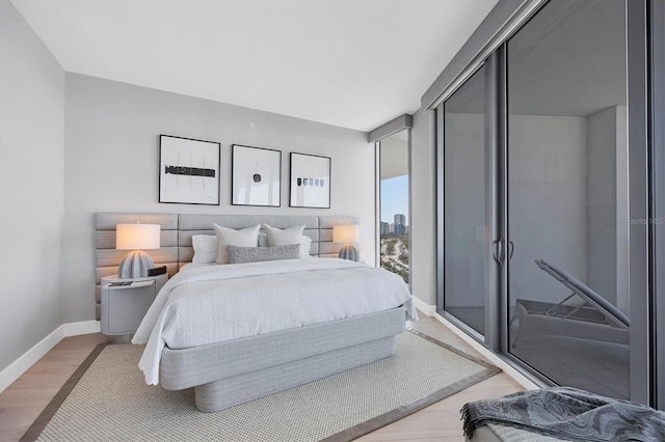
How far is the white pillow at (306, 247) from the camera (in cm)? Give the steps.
Edge pixels: (306, 235), (302, 257)
Real size ≈ 31.0 cm
Size in the image = √((306 - 302)² + (257 - 235)²) = 22 px
Focal length ≈ 280 px
Depth = focal length × real size / size in the image = 280 × 31.0 / 22 = 394.5 cm
